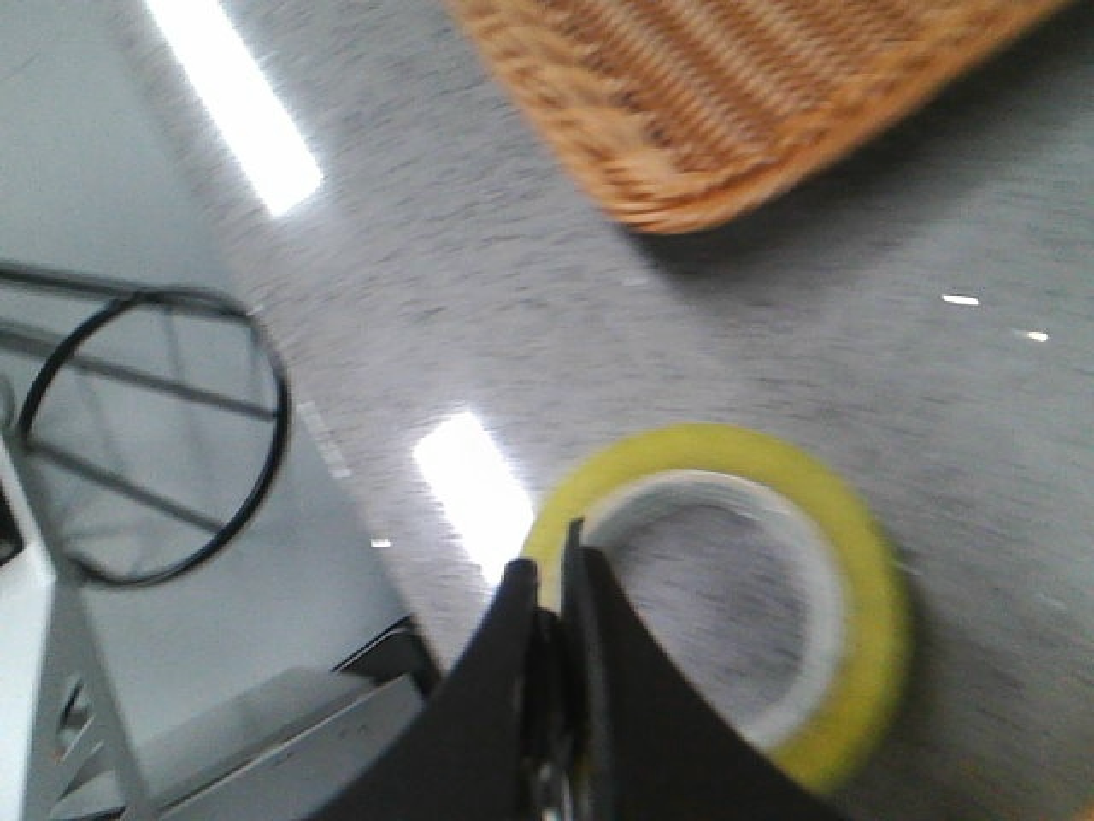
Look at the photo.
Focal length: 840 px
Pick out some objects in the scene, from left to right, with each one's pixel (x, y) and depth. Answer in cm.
brown wicker basket: [674, 115]; 32.2 cm
yellow tape roll: [858, 705]; 22.1 cm

